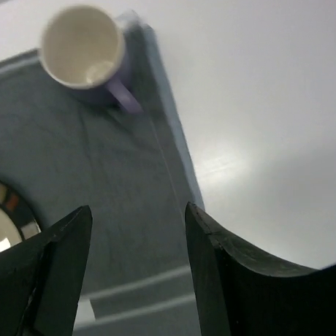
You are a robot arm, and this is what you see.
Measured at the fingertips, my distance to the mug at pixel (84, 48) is 22.7 centimetres.
